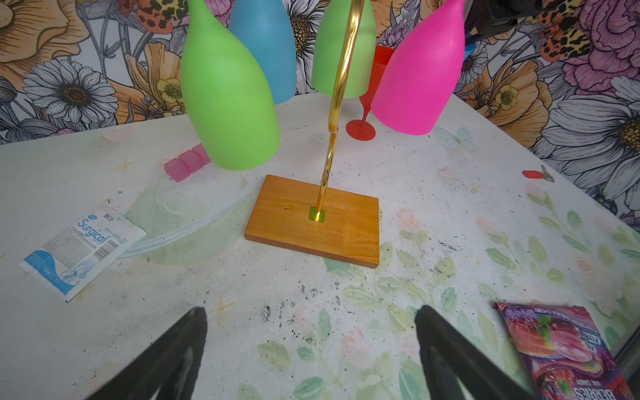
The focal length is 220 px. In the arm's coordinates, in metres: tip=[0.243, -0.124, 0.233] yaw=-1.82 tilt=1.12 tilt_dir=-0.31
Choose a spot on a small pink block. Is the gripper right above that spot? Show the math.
Small pink block: pixel (176, 170)
Where the gripper would land: (293, 356)
Offset right in the image ≈ -0.228 m
Offset up in the image ≈ 0.266 m
Image right, in the arm's axes = (cos(yaw), sin(yaw)) = (cos(-1.82), sin(-1.82)) = (-0.247, -0.969)
Image up, in the arm's axes = (-sin(yaw), cos(yaw)) = (0.969, -0.247)
Move = offset right · image right + offset up · image up = -0.228 · (-0.247, -0.969) + 0.266 · (0.969, -0.247) = (0.314, 0.155) m
New position = tip + move = (0.243, -0.124) + (0.314, 0.155) = (0.557, 0.031) m
Distance to move = √(0.314² + 0.155²) = 0.350 m
Lined up (within 0.02 m)? 0.350 ≥ 0.02, so no
